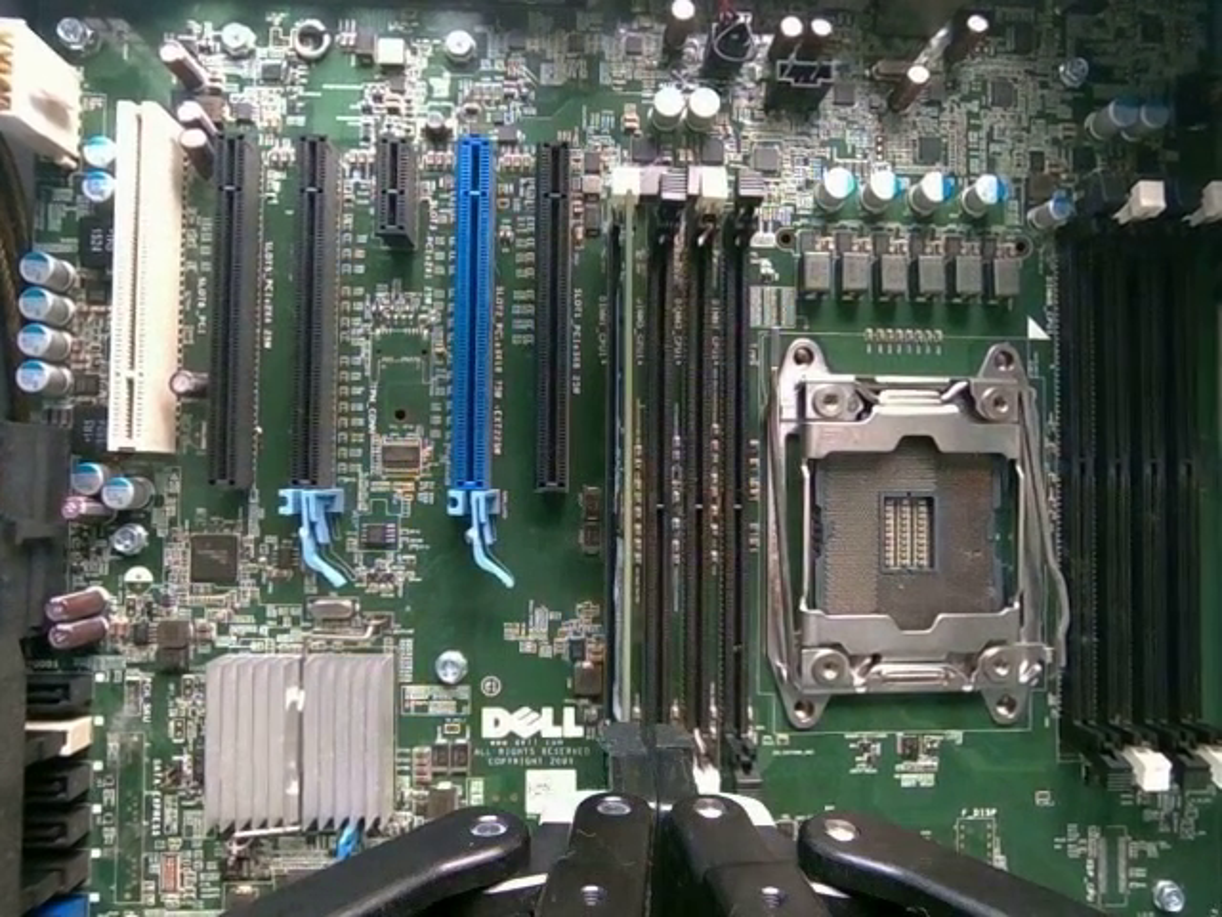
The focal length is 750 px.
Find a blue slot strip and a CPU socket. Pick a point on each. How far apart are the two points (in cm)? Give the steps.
Blue slot strip: at (472, 497), depth: about 18.4 cm
CPU socket: at (913, 572), depth: about 20.2 cm
Difference across the image: about 11.7 cm
Depth difference = 20.2 - 18.4 = 1.8 cm
Distance = sqrt(difference across the image^2 + depth difference^2) = sqrt(11.7^2 + 1.8^2) = 11.8 cm
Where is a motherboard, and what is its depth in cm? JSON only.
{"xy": [516, 386], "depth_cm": 20.1}
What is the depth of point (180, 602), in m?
0.19
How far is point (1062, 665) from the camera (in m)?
0.20
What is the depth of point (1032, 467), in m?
0.20
